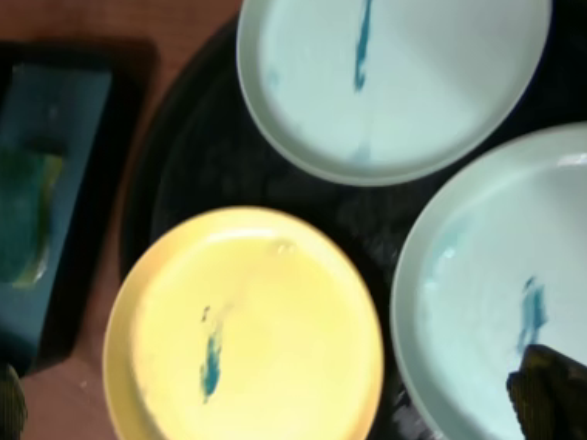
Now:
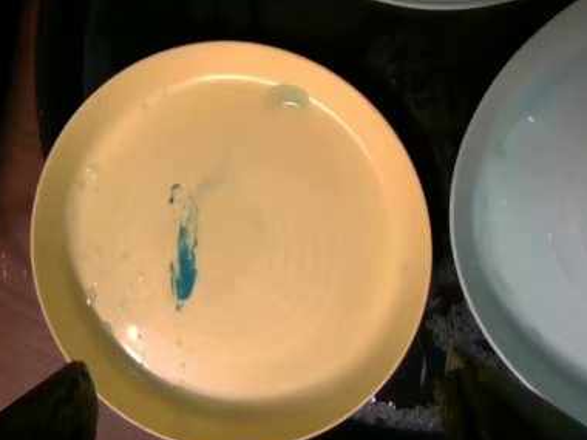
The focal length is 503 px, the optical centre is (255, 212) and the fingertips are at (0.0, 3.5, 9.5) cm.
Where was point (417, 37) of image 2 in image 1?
[368, 201]
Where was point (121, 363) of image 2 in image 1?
out of view
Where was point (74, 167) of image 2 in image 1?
[138, 296]
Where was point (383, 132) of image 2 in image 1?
[346, 266]
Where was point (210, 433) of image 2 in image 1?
out of view
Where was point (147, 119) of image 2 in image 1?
[189, 262]
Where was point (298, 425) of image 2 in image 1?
out of view
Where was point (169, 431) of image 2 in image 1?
out of view
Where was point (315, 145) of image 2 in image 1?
[303, 278]
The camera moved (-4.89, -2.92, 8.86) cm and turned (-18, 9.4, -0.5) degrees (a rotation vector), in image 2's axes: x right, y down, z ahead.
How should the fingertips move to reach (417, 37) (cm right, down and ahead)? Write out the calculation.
Same point in image 1: (368, 201)
Lens distortion: small
Corrected for the turn = (368, 201) rotated by (18, -9.4, 0.5) degrees = (288, 39)
Shift in x = 288 - 417 = -129 px
Pixels from centre = 288 - 255 = 33 px
Depth = (focal length * move right - pixels from centre * move ahead) / shift = (503 * (-4.89) - 33 * 8.86) / (-129) = (-2459.67 - 292.38) / (-129) = -2752.05 / (-129) = 21.3 cm
Right of the camera = (x - centre x) * depth / focal length = (417 - 255) * 21.3 / 503 = 6.9 cm
Down from the camera = (y - centre y) * depth / focal length = (37 - 212) * 21.3 / 503 = -7.4 cm
From the fingertips = (right, down, depth) - fingertips = (6.9, -7.4, 21.3) - (0.0, 3.5, 9.5) = (6.9, -10.9, 11.8) cm
Would the fingertips close on that exact spot? no
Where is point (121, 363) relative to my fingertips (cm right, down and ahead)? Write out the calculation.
Same point in image 1: out of view, so can't triangulate
Depth by eye: about 25.1 cm
Right of the camera = (x - centre x) * depth / focal length = (121 - 255) * 25.1 / 503 = -6.7 cm
Down from the camera = (y - centre y) * depth / focal length = (363 - 212) * 25.1 / 503 = 7.5 cm
From the fingertips = (right, down, depth) - fingertips = (-6.7, 7.5, 25.1) - (0.0, 3.5, 9.5) = (-6.7, 4.0, 15.6) cm
Would the fingertips close on that exact spot? no
